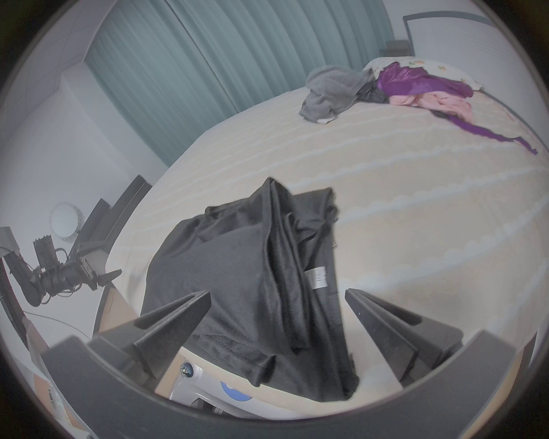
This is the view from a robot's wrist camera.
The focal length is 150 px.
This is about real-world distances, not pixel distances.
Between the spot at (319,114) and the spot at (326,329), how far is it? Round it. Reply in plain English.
Roughly 16 in in a straight line.
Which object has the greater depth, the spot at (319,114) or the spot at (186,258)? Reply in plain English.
The spot at (319,114) is further away.
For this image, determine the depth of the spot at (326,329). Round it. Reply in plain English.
It's 4 in away.
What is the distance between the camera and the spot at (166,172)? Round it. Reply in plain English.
It's 34 in away.
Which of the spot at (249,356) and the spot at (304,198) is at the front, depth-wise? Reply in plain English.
That's the spot at (249,356).
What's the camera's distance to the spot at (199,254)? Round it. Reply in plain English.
Around 7 in.
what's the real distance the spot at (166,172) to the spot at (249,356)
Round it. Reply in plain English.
Just about 46 in.
